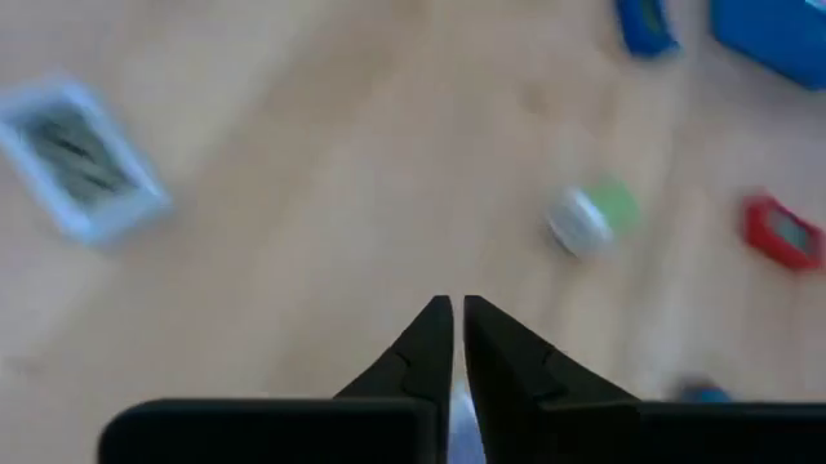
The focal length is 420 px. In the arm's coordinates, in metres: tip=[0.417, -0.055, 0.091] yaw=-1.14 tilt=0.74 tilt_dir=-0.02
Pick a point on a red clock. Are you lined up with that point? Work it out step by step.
Red clock: at (781, 233)
Going straight down, the gripper lands at: (366, 333)
Offset right in the image: about 0.281 m
Offset up in the image: about 0.070 m
Image right, in the arm's axes = (cos(yaw), sin(yaw)) = (cos(-1.14), sin(-1.14)) = (0.418, -0.909)
Image up, in the arm's axes = (-sin(yaw), cos(yaw)) = (0.909, 0.418)
Move = offset right * image right + offset up * image up = 0.281 * (0.418, -0.909) + 0.070 * (0.909, 0.418) = (0.181, -0.226) m
New position = tip + move = (0.417, -0.055) + (0.181, -0.226) = (0.598, -0.281) m
Distance to move = sqrt(0.181^2 + (-0.226)^2) = 0.290 m
Lined up (within 0.02 m)? 0.290 >= 0.02, so no
